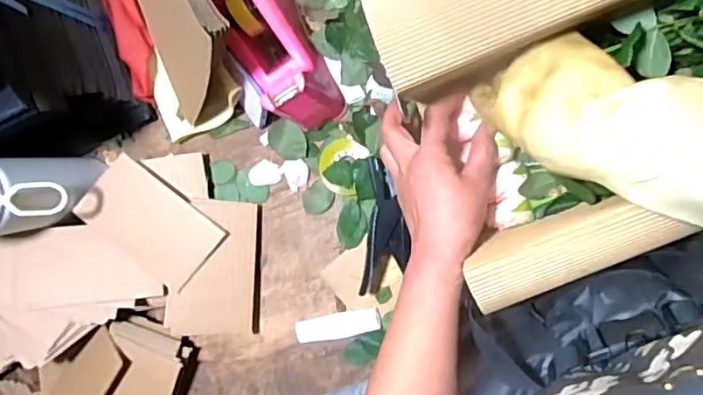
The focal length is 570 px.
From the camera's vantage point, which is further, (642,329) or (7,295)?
(7,295)

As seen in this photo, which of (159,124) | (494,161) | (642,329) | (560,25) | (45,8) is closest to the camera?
(642,329)

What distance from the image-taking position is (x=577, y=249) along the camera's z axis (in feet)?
1.354

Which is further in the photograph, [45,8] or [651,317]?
[45,8]

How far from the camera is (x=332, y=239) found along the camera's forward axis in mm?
637

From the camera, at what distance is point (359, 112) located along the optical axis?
1.970 feet

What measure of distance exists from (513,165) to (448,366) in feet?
0.605

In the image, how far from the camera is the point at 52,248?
2.072 ft

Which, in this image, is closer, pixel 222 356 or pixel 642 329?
pixel 642 329

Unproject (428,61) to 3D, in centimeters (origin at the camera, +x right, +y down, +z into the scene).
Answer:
(5.8, -10.1, 41.6)

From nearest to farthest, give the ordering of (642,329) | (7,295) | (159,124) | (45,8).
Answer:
(642,329) → (45,8) → (7,295) → (159,124)

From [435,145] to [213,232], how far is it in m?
0.282

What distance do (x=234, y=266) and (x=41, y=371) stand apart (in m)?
0.284

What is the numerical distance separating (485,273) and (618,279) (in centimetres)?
10.3

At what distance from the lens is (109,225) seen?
64.2cm

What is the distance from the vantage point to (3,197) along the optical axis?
1.790ft

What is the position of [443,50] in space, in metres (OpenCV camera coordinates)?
(0.069, -0.110, 0.415)

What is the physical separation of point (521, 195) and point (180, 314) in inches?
15.34

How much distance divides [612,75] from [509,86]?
0.258 ft

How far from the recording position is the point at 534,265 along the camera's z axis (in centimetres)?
41.9

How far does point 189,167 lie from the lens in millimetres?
648

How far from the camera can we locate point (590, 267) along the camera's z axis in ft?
1.376

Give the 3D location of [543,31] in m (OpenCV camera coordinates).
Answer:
(0.144, -0.125, 0.408)
